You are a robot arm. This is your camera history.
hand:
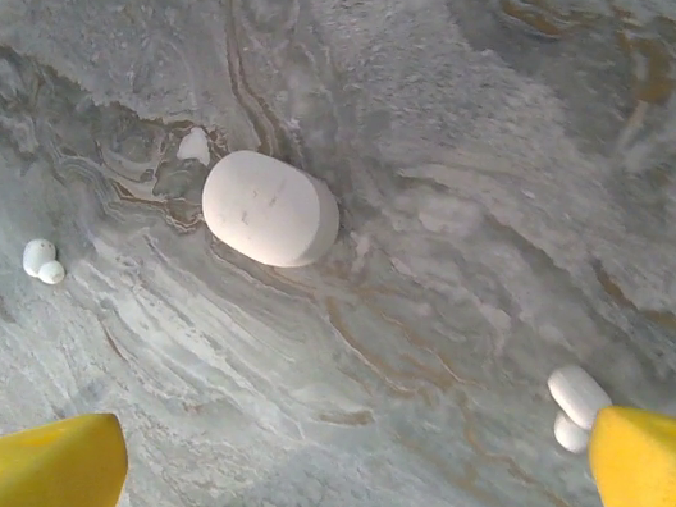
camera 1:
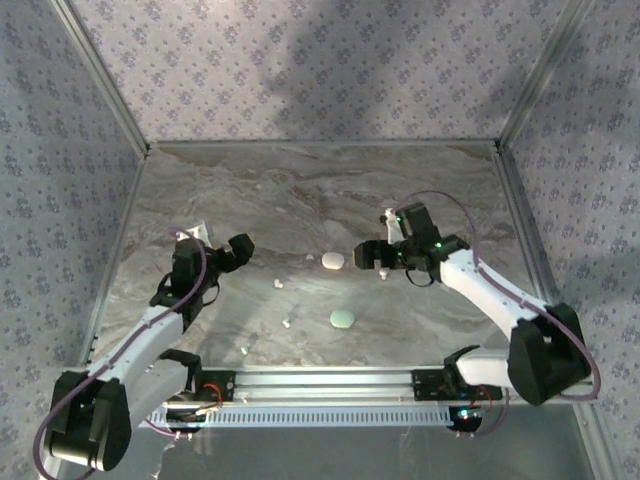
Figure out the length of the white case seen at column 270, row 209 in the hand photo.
60 millimetres
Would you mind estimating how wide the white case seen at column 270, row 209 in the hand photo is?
41 millimetres
